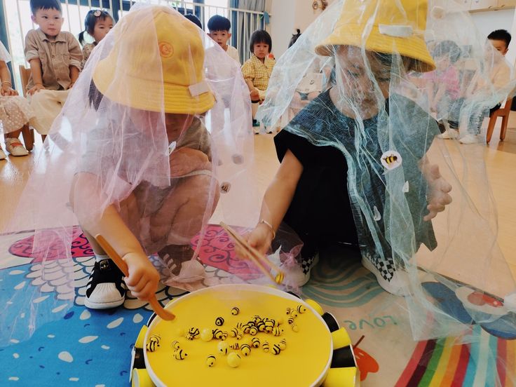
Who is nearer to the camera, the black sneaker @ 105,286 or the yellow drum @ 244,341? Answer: yellow drum
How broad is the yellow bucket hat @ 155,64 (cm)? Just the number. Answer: 23.4
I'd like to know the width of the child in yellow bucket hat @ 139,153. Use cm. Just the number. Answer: 24.8
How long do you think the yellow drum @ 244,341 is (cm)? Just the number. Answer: 38.8
